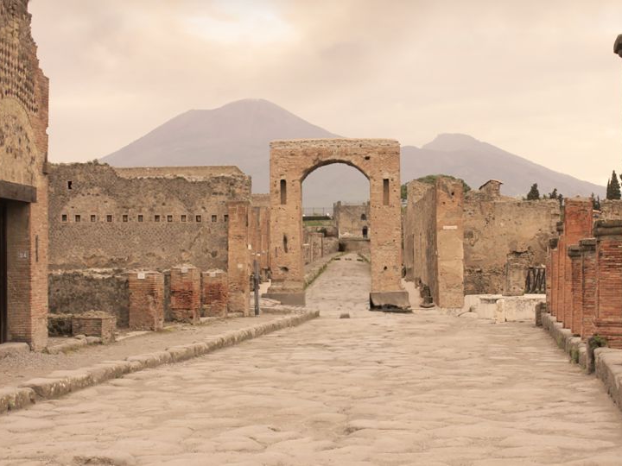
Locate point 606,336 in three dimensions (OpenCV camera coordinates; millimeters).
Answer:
(2938, 1025, 8820)

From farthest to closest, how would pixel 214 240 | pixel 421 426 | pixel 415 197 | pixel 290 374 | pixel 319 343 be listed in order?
pixel 415 197, pixel 214 240, pixel 319 343, pixel 290 374, pixel 421 426

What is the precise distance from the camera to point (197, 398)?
7.33 metres

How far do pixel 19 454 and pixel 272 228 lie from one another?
21.9m

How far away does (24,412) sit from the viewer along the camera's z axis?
666 centimetres

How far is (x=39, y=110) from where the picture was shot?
10.9 metres

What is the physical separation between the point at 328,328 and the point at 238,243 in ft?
11.2

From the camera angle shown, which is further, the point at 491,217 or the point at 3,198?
the point at 491,217

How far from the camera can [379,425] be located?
5.96m

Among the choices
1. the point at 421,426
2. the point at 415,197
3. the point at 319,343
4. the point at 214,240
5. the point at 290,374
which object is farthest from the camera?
the point at 415,197

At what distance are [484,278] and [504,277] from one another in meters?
0.82

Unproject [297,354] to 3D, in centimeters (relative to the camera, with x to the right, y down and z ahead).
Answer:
(-17, 152, 1121)

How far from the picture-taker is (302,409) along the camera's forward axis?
669 centimetres

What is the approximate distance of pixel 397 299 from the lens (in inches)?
981

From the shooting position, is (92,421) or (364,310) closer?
(92,421)

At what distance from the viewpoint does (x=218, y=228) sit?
76.1 ft

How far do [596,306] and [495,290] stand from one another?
17.8 meters

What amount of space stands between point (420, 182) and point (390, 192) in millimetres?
10733

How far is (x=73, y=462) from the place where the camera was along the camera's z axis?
490 cm

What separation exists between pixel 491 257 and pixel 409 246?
12.9 meters

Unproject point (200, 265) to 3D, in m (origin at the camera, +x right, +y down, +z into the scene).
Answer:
(-2.81, 0.83, 22.96)

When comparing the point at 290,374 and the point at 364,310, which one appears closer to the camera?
the point at 290,374

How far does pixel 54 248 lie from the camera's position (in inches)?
957
